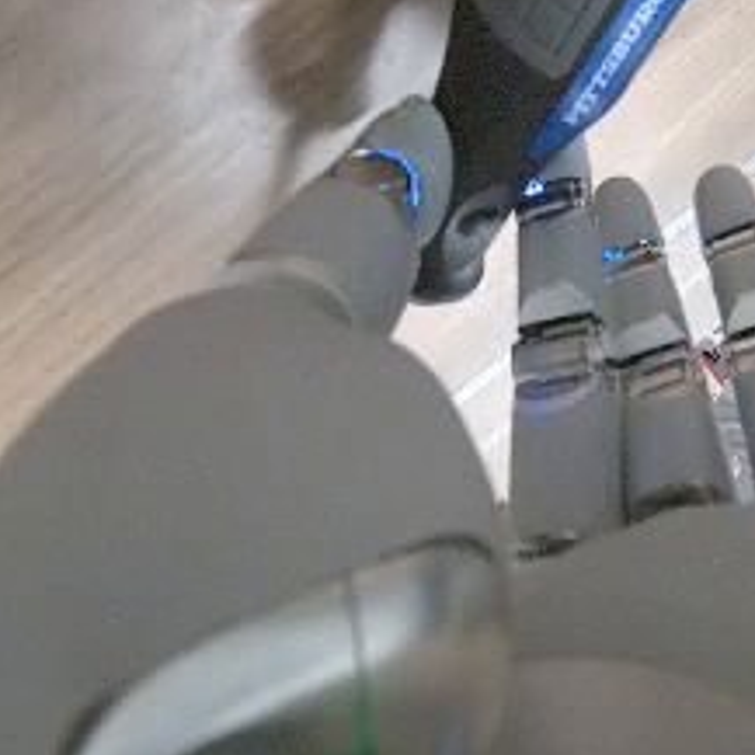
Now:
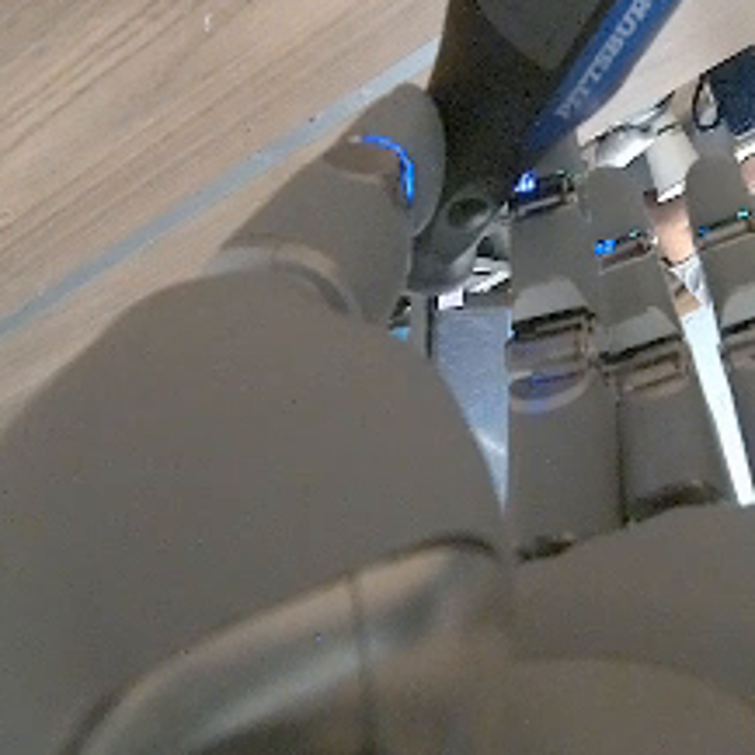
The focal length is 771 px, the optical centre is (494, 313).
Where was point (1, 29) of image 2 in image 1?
out of view
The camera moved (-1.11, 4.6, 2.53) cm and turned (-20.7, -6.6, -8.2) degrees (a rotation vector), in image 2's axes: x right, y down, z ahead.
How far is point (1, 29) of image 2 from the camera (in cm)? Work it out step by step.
Same point in image 1: out of view, so can't triangulate
Depth ~ 20.7 cm
